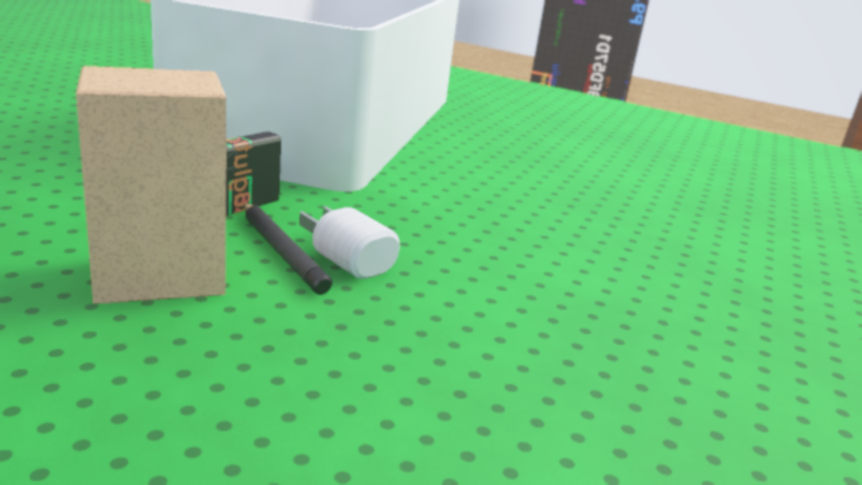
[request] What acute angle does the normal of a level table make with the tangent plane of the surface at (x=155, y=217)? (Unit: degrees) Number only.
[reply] 0
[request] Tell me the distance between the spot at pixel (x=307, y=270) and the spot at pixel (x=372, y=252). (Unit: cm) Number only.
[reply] 2.7
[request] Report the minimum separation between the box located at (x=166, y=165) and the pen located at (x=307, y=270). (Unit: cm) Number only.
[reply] 2.3
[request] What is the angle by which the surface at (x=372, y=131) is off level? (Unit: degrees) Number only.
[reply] 90
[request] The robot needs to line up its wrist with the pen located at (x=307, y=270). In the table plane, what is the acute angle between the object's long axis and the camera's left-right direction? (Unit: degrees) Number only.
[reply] 57
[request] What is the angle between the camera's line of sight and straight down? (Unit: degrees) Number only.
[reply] 66
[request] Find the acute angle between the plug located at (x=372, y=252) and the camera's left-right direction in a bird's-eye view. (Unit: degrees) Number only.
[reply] 47
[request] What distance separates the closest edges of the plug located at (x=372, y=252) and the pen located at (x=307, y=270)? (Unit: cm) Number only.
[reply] 0.6
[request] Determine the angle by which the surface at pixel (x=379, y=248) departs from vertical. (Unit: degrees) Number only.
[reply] 0
